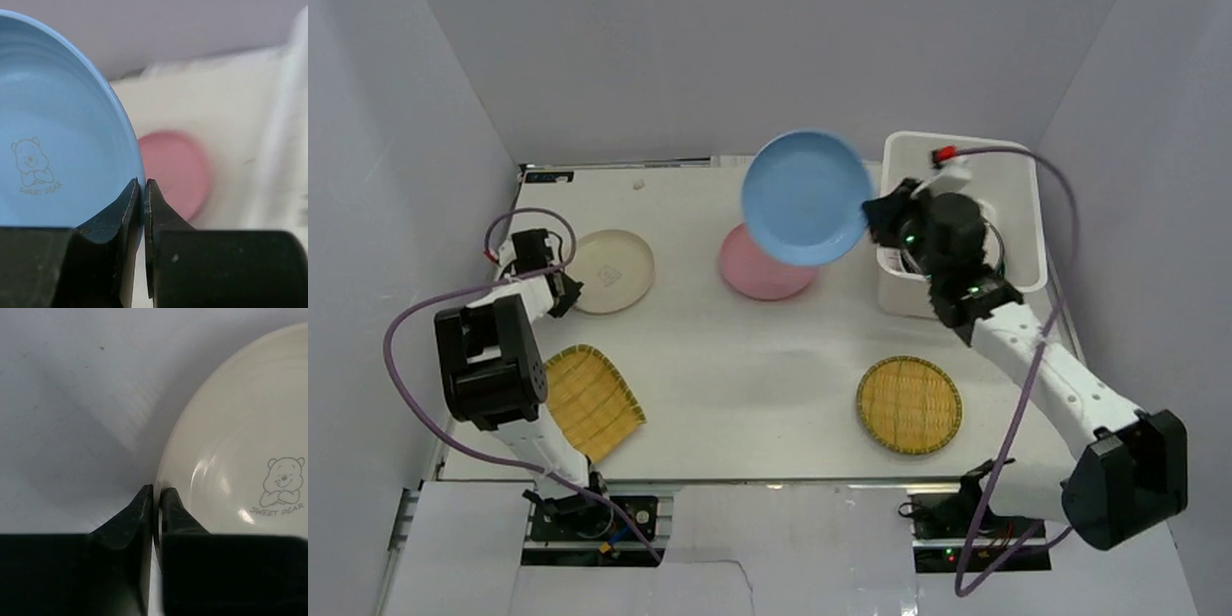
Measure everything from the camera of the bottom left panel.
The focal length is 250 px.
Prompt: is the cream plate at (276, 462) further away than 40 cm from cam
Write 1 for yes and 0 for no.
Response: 0

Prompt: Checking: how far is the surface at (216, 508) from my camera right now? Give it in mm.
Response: 163 mm

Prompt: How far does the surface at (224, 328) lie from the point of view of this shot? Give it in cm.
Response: 13.6 cm

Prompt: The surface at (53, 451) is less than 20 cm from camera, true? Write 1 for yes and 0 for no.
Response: 1

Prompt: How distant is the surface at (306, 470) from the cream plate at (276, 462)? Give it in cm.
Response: 2.6 cm

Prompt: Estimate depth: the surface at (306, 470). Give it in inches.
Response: 6.6 in

